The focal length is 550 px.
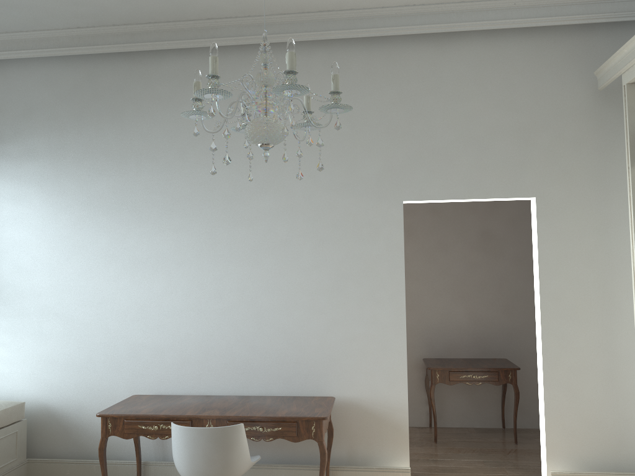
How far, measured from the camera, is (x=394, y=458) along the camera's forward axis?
3.77 meters

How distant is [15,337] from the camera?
13.6 feet

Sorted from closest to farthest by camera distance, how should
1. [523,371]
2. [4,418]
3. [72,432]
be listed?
[4,418]
[72,432]
[523,371]

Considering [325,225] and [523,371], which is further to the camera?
[523,371]

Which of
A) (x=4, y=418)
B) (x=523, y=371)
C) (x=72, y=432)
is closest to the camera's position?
(x=4, y=418)

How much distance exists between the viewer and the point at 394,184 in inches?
153

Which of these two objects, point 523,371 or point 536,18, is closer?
point 536,18

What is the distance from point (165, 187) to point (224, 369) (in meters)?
1.40

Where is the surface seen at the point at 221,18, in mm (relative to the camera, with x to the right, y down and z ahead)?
(-690, -1569, 3936)

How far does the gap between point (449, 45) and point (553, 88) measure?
30.5 inches

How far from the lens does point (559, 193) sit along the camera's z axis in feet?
12.3

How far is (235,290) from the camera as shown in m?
3.97

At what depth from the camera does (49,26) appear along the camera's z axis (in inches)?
159

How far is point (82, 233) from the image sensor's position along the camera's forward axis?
4122 mm

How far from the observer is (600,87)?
144 inches

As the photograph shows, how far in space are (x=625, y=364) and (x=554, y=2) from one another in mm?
2472

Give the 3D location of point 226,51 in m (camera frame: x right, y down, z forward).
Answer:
(-0.68, -1.39, 4.09)

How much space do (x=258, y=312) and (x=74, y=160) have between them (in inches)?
71.9

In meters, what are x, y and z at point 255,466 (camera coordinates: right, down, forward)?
(-0.42, 1.57, 3.78)

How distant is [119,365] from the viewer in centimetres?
403

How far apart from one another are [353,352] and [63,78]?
3017 mm

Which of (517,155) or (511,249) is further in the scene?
(511,249)

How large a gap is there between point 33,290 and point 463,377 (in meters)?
3.57
